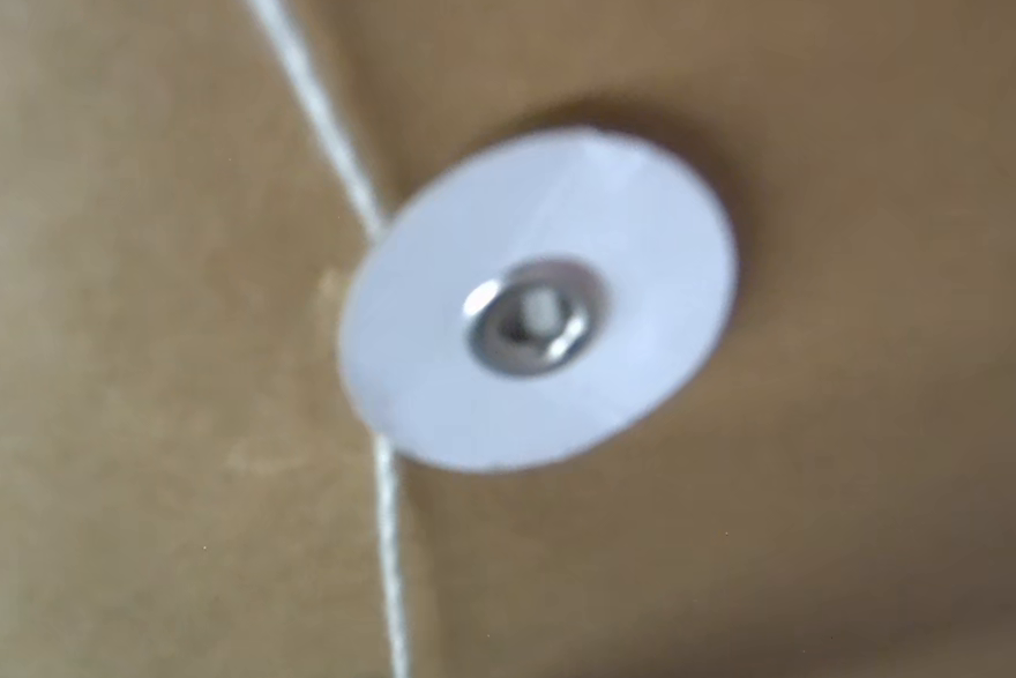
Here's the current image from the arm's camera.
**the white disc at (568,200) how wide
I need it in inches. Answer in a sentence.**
Measured across, the white disc at (568,200) comes to 1.1 in.

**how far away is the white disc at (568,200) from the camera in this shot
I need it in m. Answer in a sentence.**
The white disc at (568,200) has a depth from the camera of 0.049 m.

